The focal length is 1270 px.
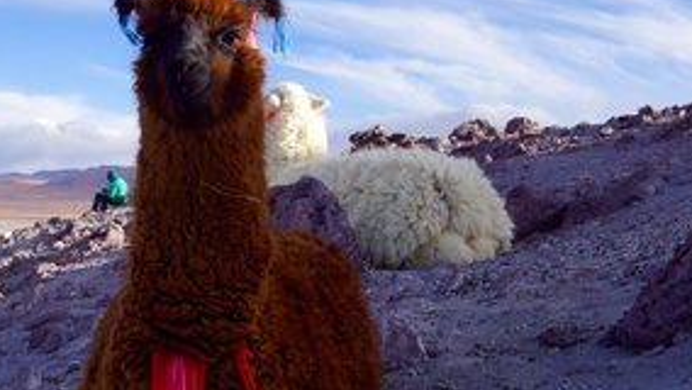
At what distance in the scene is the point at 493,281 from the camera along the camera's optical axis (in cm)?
901

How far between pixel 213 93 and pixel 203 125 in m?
0.14

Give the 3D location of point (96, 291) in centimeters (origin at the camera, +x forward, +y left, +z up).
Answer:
(1021, 202, -78)

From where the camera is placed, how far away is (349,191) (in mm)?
10632

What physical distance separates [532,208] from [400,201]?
1657mm

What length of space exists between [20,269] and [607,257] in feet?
23.0

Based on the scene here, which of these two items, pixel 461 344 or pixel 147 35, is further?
pixel 461 344

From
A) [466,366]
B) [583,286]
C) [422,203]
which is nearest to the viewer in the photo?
[466,366]

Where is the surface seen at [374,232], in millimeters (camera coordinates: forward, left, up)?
(10412, -220, -304)

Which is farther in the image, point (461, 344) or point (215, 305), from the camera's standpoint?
point (461, 344)

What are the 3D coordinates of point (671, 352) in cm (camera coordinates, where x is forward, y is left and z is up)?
(647, -159, -77)

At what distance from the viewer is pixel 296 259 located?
20.6ft

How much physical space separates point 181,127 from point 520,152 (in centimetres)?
1135

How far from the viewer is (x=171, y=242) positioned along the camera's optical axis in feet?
17.0

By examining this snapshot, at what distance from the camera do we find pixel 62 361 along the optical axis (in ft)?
26.4

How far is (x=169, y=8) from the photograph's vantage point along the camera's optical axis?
16.9 feet

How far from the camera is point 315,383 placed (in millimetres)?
5498

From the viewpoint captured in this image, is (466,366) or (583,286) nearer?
(466,366)

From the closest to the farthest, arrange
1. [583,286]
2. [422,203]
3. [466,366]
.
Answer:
[466,366]
[583,286]
[422,203]

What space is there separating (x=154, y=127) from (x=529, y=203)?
6874mm

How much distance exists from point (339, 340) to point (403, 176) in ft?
15.3

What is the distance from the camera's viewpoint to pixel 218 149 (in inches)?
205

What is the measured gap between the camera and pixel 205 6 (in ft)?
17.0
